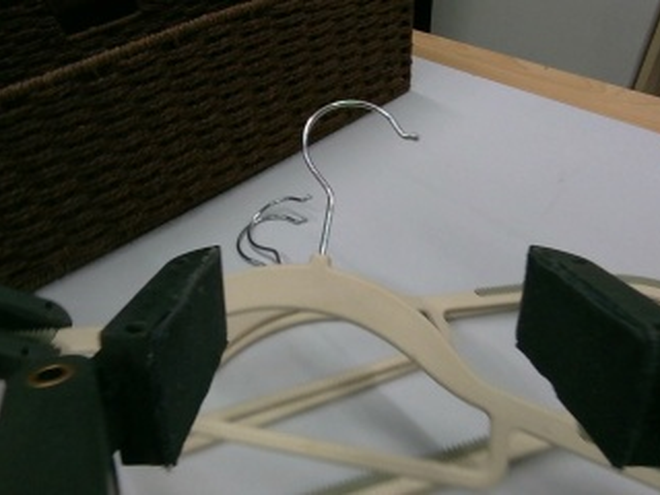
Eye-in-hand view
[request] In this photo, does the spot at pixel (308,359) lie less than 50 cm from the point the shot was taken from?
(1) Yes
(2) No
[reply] 1
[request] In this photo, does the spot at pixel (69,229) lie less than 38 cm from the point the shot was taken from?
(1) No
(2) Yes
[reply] 2
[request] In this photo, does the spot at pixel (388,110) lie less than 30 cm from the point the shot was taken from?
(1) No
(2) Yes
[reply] 1
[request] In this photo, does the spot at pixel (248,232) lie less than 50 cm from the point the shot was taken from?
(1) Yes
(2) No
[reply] 1
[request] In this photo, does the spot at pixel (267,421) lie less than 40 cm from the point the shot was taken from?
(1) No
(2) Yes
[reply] 2
